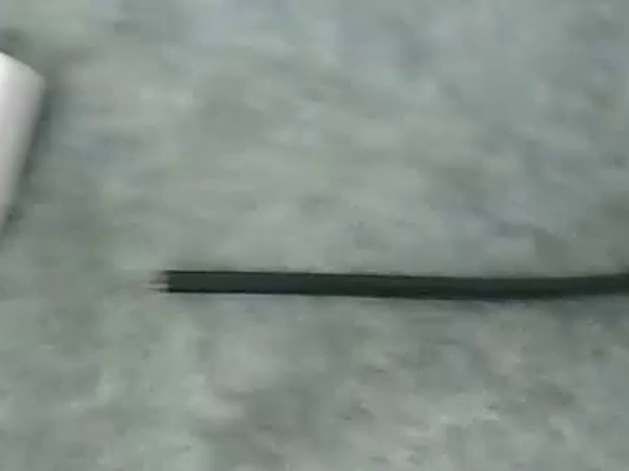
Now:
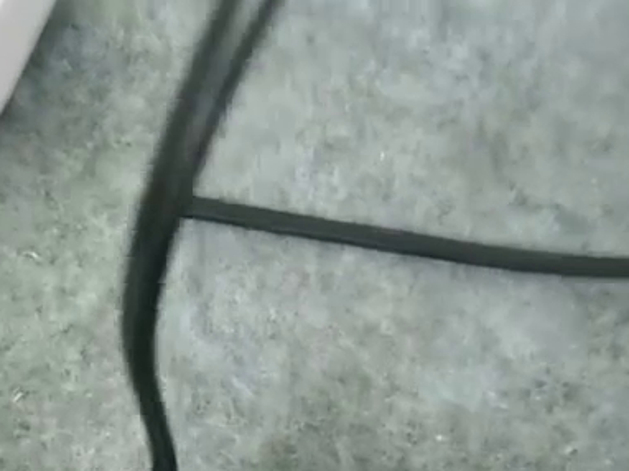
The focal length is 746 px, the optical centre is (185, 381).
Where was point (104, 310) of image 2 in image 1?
[126, 388]
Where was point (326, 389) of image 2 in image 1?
[336, 428]
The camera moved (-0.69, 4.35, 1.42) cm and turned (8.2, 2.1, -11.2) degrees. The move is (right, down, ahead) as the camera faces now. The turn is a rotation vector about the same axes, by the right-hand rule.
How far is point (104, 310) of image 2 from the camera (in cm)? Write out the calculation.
Same point in image 1: (126, 388)
Lens distortion: small
Without the rotation = (126, 388) rotated by (-8.2, -2.1, 11.2) degrees = (87, 481)
Shift in y = 481 - 310 = 171 px
Pixels from centre = 481 - 381 = 100 px
Depth = (focal length * move down - pixels from centre * move ahead) / shift = (746 * 4.35 - 100 * 1.42) / 171 = (3245.1 - 142) / 171 = 3103.1 / 171 = 18.1 cm
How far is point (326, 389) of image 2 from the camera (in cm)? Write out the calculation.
Same point in image 1: (336, 428)
Lens distortion: small
Without the rotation = (336, 428) rotated by (-8.2, -2.1, 11.2) degrees = (288, 562)
Shift in y = 562 - 389 = 173 px
Pixels from centre = 562 - 381 = 181 px
Depth = (focal length * move down - pixels from centre * move ahead) / shift = (746 * 4.35 - 181 * 1.42) / 173 = (3245.1 - 257.02) / 173 = 2988.08 / 173 = 17.3 cm
